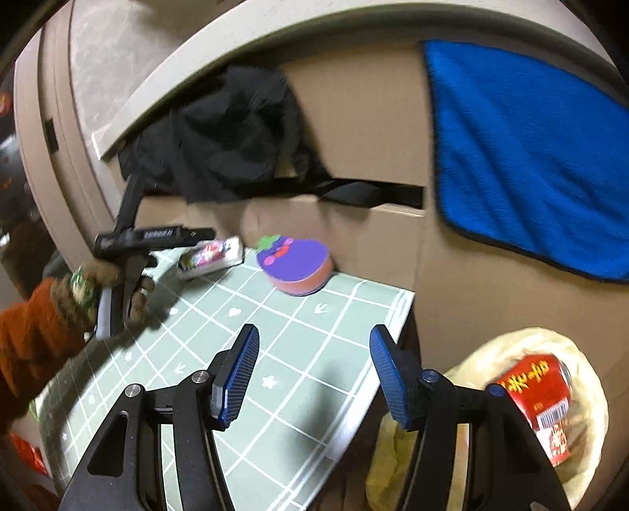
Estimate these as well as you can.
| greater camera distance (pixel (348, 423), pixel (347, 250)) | Pixel (347, 250). |
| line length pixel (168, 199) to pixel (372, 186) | 0.454 metres. |
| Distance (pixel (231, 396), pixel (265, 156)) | 0.240 metres. |
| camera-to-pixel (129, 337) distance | 0.274 metres. |
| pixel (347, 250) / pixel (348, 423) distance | 0.189 metres. |
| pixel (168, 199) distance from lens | 0.457 metres. |
